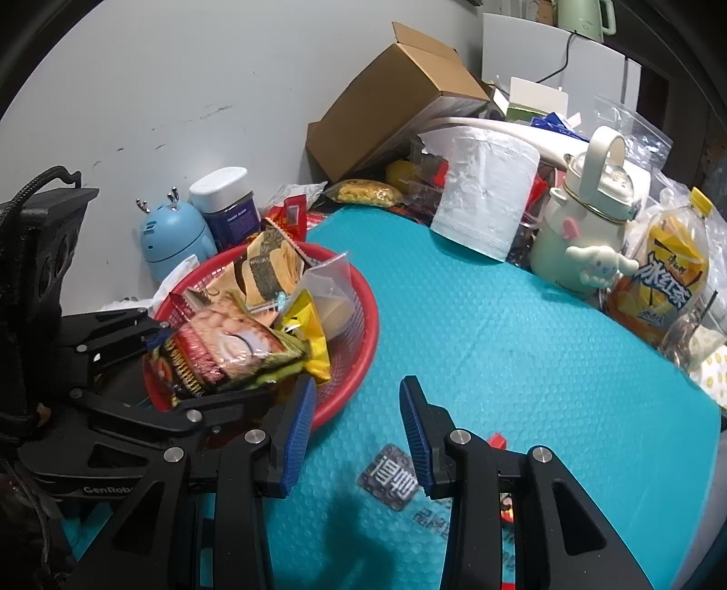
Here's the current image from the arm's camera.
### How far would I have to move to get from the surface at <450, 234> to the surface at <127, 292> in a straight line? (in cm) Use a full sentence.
Between the surface at <450, 234> and the surface at <127, 292>, the distance is 39.0 centimeters.

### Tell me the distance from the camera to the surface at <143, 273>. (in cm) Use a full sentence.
The distance from the camera to the surface at <143, 273> is 27.7 centimeters.

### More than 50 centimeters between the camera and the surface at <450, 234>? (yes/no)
No.

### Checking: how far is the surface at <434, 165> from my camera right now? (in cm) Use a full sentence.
Measured from the camera, the surface at <434, 165> is 33.0 centimeters away.

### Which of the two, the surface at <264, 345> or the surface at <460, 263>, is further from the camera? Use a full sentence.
Between the surface at <264, 345> and the surface at <460, 263>, the more distant from the lens is the surface at <460, 263>.

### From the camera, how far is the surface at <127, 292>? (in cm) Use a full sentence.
Relative to the camera, the surface at <127, 292> sits at a depth of 26.6 centimeters.

